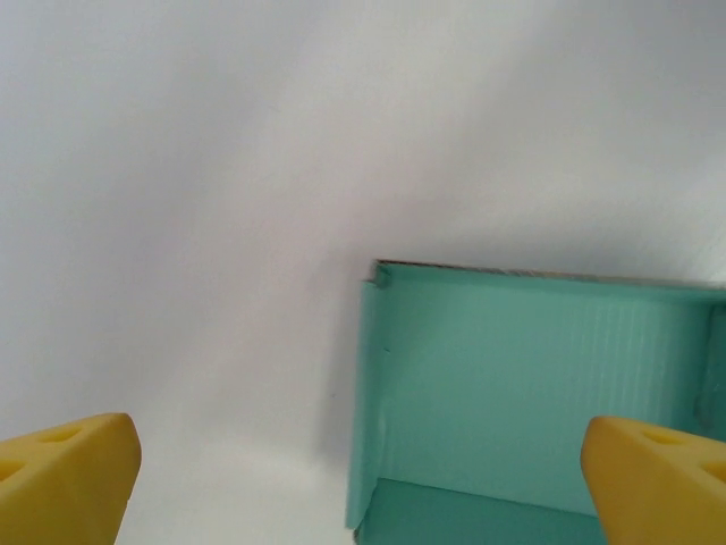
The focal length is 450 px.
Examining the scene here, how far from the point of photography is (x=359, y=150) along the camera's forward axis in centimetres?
21.1

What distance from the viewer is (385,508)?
202 mm

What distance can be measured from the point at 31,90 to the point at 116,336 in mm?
146

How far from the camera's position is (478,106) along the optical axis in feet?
0.66

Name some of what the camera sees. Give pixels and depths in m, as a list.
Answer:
- box [533, 397]: 0.200 m

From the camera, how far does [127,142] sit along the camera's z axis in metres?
0.23

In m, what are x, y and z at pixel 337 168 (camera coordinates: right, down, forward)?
(-0.010, -0.050, 0.214)

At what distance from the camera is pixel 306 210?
218 millimetres

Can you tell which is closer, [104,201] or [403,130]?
[403,130]

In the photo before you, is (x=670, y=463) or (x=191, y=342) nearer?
(x=670, y=463)

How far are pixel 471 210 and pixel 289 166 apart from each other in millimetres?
90

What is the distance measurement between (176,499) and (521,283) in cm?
21.1

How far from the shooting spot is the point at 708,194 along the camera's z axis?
18.4 cm

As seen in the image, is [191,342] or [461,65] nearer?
[461,65]

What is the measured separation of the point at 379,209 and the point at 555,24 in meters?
0.11

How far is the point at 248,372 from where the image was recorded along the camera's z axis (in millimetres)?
227

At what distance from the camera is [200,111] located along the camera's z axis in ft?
0.74

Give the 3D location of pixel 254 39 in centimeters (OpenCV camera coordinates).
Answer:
(-5.2, -11.6, 21.9)
